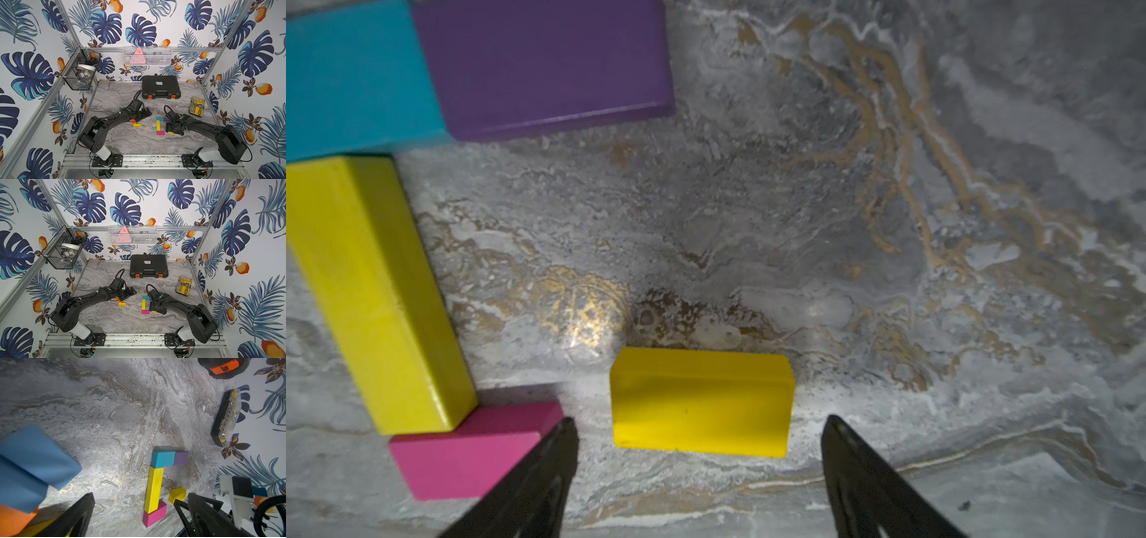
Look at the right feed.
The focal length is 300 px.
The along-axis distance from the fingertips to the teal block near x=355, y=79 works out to 29 mm.
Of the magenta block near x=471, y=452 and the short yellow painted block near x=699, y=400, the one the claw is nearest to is the short yellow painted block.
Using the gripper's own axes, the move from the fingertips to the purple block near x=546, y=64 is 41 mm to the left, 96 mm up and 28 mm forward.
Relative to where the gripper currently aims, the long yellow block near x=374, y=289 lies 106 mm to the left and 38 mm up.
